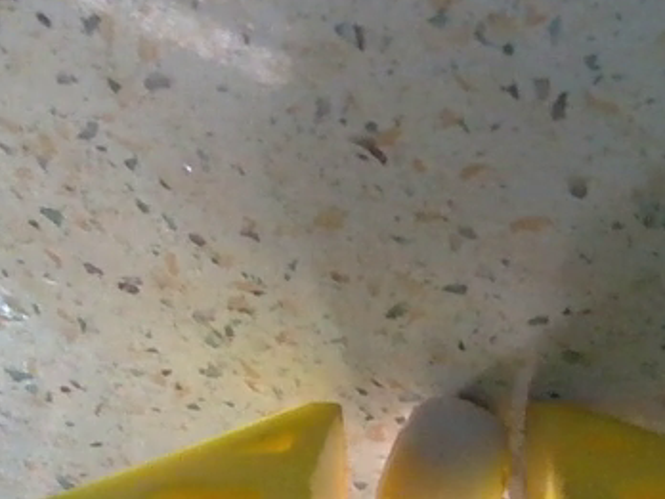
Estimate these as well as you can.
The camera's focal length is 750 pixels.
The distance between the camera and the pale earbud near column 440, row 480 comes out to 9 cm.
